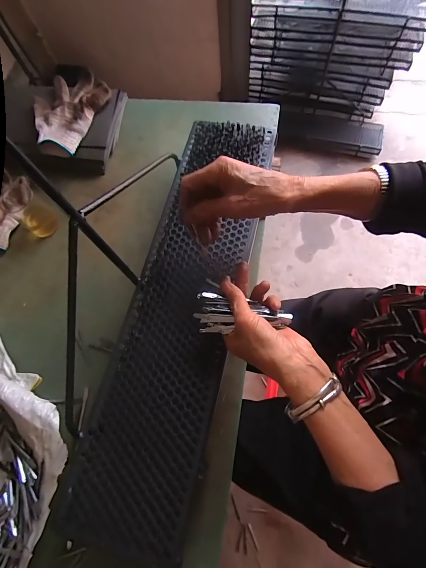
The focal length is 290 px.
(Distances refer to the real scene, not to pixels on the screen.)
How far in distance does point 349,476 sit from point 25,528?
404 millimetres

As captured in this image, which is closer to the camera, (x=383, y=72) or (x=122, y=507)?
(x=122, y=507)

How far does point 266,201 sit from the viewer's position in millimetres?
304

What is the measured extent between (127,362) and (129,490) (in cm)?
17.6

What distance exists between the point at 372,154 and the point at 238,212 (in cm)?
127.6

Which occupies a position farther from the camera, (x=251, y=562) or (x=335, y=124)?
(x=335, y=124)

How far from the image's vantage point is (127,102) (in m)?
0.613

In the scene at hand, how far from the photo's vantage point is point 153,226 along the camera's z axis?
0.531 meters

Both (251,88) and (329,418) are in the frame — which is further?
(251,88)

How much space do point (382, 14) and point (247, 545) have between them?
173.5 centimetres

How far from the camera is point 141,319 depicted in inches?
18.54

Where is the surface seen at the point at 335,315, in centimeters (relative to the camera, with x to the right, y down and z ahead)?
(18.8, 4.9, 44.1)

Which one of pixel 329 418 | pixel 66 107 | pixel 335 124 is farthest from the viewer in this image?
pixel 335 124

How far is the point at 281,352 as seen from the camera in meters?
0.277

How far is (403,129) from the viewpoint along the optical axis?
131.5cm

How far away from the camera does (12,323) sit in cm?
47.6

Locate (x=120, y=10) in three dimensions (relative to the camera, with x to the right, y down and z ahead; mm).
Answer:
(-382, -1135, 1186)

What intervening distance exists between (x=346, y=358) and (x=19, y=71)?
1.378m

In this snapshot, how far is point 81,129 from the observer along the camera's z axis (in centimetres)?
55.6

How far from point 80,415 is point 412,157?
1.676 m

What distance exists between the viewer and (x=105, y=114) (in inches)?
22.99

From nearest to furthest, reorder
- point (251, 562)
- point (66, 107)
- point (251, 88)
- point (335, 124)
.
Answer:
1. point (66, 107)
2. point (251, 562)
3. point (335, 124)
4. point (251, 88)

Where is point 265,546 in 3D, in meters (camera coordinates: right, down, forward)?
(0.151, 0.761, 0.829)
